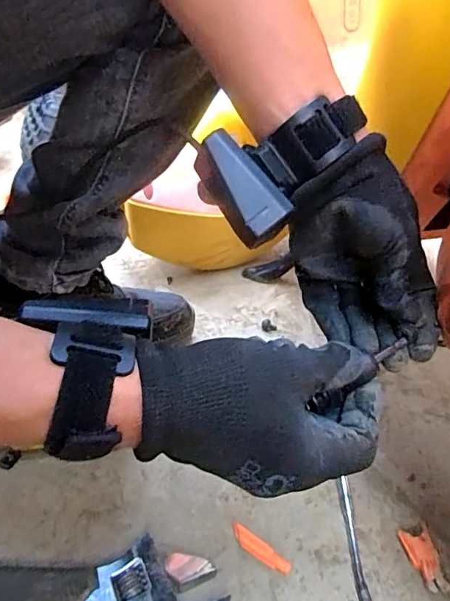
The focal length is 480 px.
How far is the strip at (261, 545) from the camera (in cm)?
35.5
